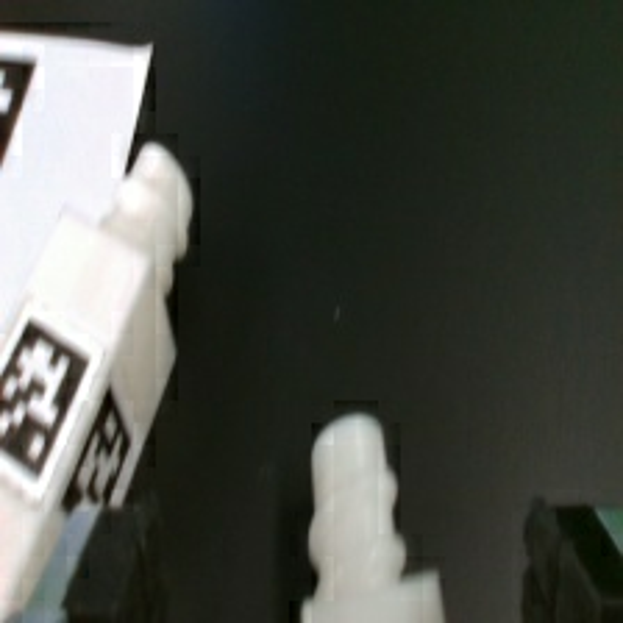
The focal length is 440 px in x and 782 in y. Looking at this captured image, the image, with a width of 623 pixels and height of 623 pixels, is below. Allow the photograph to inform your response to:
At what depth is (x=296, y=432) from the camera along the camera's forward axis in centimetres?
14.0

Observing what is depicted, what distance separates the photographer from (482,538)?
131 millimetres

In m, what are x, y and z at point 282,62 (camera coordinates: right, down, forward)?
(-0.015, -0.062, 0.199)

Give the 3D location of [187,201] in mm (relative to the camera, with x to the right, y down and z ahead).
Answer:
(-44, -20, 150)

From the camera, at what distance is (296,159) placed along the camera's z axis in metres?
0.179

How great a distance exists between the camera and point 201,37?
0.203 m

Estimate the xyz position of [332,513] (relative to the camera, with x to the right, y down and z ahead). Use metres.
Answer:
(0.004, 0.028, 0.108)

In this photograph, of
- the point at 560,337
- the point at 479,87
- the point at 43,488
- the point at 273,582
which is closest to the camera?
the point at 43,488

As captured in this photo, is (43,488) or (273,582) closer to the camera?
(43,488)

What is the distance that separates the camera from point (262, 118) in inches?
7.36

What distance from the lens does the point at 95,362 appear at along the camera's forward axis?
114mm

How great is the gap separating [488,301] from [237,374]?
0.090 metres

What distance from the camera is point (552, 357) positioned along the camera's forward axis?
0.498 ft

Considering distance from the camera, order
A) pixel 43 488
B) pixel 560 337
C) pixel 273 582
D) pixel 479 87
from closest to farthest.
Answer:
pixel 43 488
pixel 273 582
pixel 560 337
pixel 479 87

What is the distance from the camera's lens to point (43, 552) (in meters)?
0.103

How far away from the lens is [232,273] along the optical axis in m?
0.160

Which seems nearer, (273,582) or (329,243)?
(273,582)

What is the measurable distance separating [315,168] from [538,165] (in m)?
0.092

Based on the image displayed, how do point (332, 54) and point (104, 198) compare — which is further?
point (332, 54)

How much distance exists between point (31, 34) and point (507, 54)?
21.8 centimetres

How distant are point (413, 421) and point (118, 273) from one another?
9.2 centimetres

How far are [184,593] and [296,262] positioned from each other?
0.073 meters

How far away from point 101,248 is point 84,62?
0.096 meters
